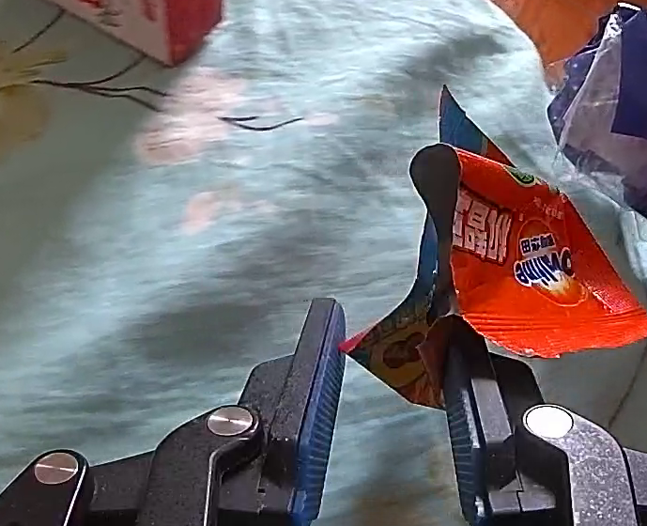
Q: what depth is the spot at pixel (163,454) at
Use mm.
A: 78 millimetres.
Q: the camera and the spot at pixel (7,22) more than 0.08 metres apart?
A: Yes.
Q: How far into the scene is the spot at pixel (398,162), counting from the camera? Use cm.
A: 18.1 centimetres.
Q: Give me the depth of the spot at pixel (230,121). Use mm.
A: 174 millimetres.
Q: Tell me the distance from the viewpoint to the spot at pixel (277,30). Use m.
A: 0.201 metres.
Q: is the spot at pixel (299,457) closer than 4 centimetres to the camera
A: No.
